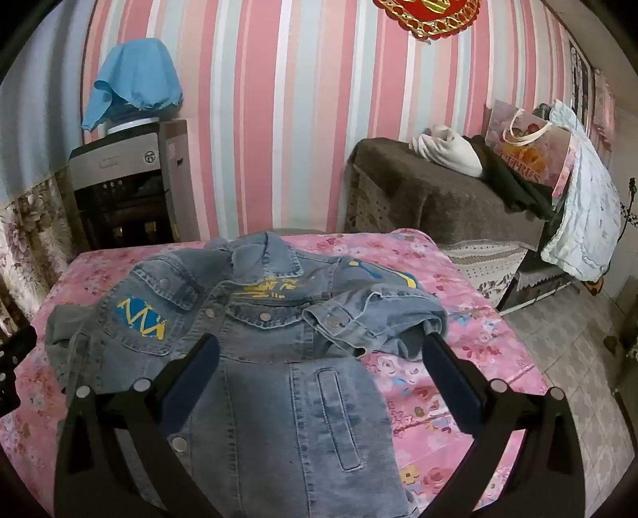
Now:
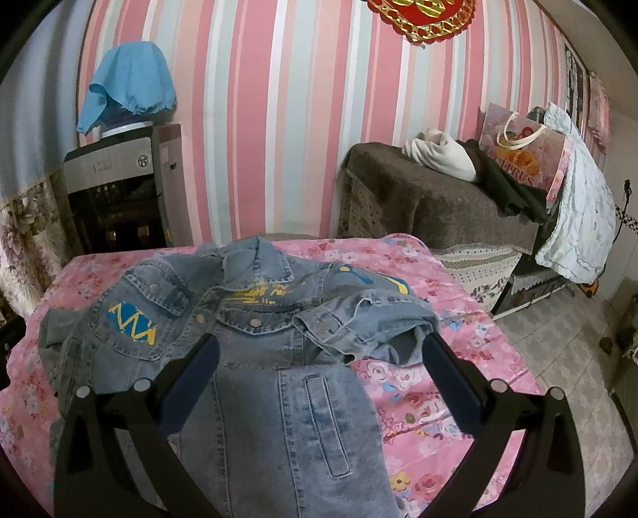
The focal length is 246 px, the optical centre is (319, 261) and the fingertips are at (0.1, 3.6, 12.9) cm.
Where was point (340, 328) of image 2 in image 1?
[351, 322]
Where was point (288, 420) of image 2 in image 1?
[300, 414]
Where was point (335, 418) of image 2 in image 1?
[346, 412]
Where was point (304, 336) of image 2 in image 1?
[315, 329]
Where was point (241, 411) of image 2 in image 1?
[253, 406]
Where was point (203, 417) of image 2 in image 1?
[214, 413]
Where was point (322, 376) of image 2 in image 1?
[334, 370]
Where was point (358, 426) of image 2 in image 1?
[369, 421]
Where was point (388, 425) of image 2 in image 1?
[397, 419]
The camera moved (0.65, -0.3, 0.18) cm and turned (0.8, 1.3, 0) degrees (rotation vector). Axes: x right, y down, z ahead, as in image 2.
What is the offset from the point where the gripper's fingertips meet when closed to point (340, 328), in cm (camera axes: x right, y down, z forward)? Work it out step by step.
In image 1: (351, 322)
Lens distortion: small
Corrected for the turn = (351, 322) rotated by (-0.8, -1.3, 0) degrees = (345, 325)
Shift in x = 345 - 340 = 5 px, too small to triangulate
Depth ≈ 30.2 cm
Right of the camera ≈ 2.7 cm
Down from the camera ≈ 8.5 cm
From the fingertips = (right, down, depth) - fingertips = (2.7, 8.5, 30.2) - (0.1, 3.6, 12.9) = (2.6, 4.9, 17.3) cm
Would closing now pinch that exact spot? no
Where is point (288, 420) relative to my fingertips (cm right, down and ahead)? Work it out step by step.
In image 1: (300, 414)
Lens distortion: too large to triangulate
Depth ≈ 20.5 cm
Right of the camera ≈ -3.0 cm
Down from the camera ≈ 15.6 cm
From the fingertips = (right, down, depth) - fingertips = (-3.0, 15.6, 20.5) - (0.1, 3.6, 12.9) = (-3.1, 12.0, 7.6) cm
Would closing now pinch that exact spot? no
